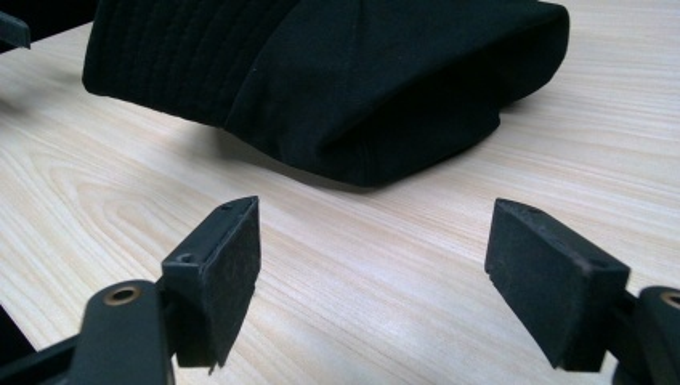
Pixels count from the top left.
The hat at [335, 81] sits 17.5 centimetres from the camera.
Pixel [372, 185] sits 19.8 centimetres from the camera.
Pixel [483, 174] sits 19.6 centimetres from the camera.
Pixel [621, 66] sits 25.8 centimetres from the camera.
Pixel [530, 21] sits 17.7 centimetres from the camera.
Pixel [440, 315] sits 14.2 centimetres from the camera.
